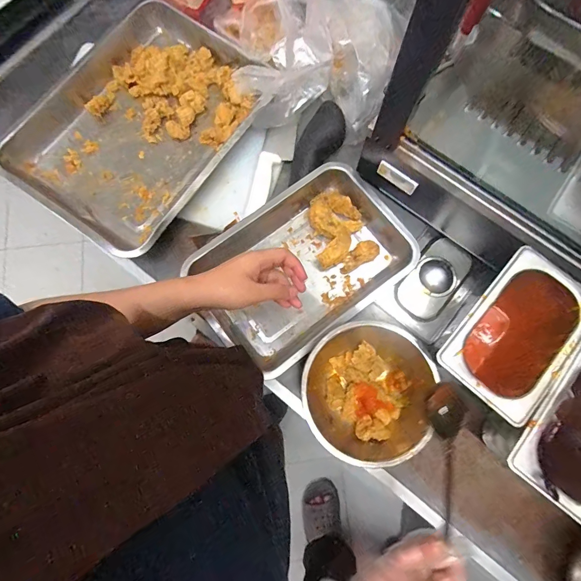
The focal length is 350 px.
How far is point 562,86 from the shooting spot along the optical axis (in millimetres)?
472

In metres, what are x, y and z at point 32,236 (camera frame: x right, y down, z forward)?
(-1.162, -0.245, 1.588)

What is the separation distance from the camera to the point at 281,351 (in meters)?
0.512

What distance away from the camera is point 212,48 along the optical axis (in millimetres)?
576

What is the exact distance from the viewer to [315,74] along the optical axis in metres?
0.535

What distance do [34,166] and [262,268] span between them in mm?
427

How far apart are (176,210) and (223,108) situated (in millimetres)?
201

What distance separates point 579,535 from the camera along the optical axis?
443 mm

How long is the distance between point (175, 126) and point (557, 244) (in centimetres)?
57.7

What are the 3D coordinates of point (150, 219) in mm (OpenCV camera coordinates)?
(-214, -109, 541)

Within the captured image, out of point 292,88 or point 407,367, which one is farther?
point 292,88

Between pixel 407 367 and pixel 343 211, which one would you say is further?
pixel 343 211

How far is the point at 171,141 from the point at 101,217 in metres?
0.165

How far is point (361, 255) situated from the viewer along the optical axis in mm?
532

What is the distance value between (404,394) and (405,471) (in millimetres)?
115

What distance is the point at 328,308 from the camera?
1.745 feet

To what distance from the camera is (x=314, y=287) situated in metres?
0.539

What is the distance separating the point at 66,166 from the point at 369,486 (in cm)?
121.0

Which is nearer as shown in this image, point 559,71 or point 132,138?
point 559,71

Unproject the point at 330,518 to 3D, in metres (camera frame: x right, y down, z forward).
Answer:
(0.129, 0.730, 1.131)

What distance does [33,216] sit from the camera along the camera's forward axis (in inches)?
60.42
